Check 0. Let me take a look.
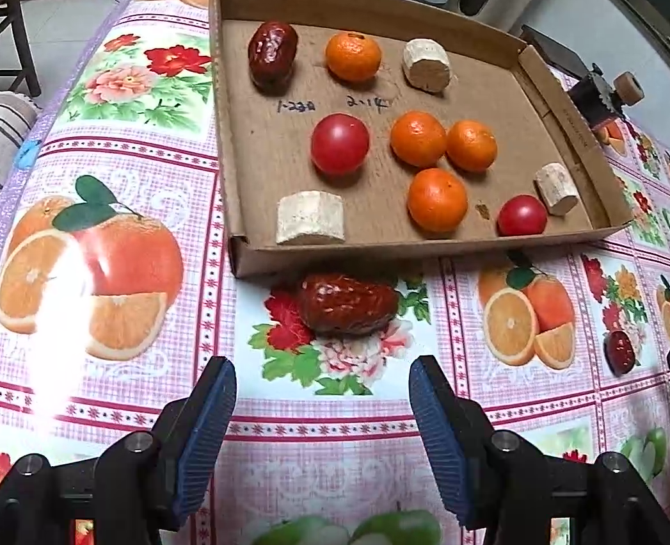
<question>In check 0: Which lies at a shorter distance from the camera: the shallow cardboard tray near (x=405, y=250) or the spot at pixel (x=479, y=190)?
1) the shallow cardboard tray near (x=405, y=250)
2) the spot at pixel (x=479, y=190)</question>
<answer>1</answer>
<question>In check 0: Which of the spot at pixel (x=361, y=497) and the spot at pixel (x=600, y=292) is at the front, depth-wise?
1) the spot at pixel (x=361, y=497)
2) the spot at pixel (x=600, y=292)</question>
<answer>1</answer>
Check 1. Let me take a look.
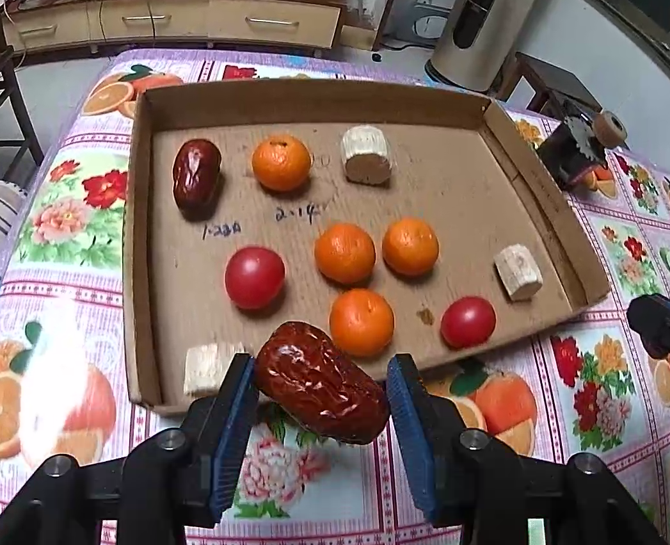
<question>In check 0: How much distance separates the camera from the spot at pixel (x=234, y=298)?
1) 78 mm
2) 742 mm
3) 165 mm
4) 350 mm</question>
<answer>3</answer>
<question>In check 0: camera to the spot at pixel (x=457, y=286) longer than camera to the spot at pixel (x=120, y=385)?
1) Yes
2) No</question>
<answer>1</answer>
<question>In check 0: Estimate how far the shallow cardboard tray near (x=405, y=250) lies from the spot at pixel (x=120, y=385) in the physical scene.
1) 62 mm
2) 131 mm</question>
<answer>2</answer>
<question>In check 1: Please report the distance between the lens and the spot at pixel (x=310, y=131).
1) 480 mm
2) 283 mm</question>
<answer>2</answer>
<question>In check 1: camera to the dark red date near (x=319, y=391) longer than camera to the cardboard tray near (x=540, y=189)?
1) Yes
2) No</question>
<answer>2</answer>
